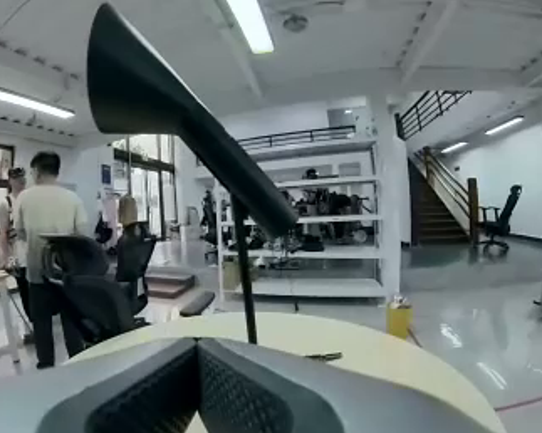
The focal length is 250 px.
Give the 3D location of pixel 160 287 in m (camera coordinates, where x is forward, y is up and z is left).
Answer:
(3.310, -1.041, 1.537)

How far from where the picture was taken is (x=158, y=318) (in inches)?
101.33

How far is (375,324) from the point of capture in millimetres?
2530

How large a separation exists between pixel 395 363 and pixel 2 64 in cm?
339.1

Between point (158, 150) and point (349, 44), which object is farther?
point (158, 150)

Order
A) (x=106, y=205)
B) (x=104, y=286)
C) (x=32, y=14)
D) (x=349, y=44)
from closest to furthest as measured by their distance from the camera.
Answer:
(x=104, y=286), (x=32, y=14), (x=349, y=44), (x=106, y=205)

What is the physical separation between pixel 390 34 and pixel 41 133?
18.074ft

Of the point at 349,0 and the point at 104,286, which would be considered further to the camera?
the point at 349,0

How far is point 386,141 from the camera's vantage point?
3.234m

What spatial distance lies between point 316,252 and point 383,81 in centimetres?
252.3

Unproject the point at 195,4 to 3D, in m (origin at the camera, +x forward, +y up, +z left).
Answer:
(1.723, 1.822, 0.532)

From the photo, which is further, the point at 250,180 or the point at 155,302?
the point at 155,302

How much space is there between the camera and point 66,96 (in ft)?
8.226

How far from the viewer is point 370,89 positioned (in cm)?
333.0

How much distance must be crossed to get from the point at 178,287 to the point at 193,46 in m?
3.080

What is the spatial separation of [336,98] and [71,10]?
10.895 ft

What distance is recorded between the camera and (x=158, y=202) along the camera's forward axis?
5.511 meters

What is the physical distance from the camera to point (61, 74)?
2.012m

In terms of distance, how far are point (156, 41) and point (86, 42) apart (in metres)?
0.718

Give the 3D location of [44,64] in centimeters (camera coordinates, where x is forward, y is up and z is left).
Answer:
(176.9, 169.9, 232.1)

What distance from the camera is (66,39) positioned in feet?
5.196

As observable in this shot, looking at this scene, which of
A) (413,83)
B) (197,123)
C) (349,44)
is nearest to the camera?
(197,123)

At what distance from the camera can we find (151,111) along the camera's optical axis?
217 mm
